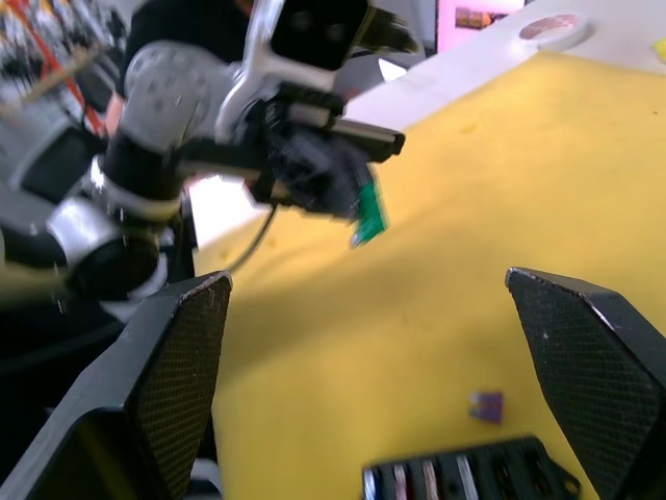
the spot at pixel (152, 105) camera distance (m)	0.24
3D dist the spot at pixel (135, 295) to the spot at pixel (203, 407) (m)	0.27
the spot at pixel (135, 295) depth estimate (m)	0.32
closest between the spot at pixel (133, 211) and the spot at pixel (516, 459)	spot at pixel (516, 459)
distance camera to the spot at pixel (78, 290) (m)	0.28
distance the spot at pixel (133, 211) to the spot at pixel (516, 459) (m)	0.27
range to the spot at pixel (600, 466) (m)	0.07
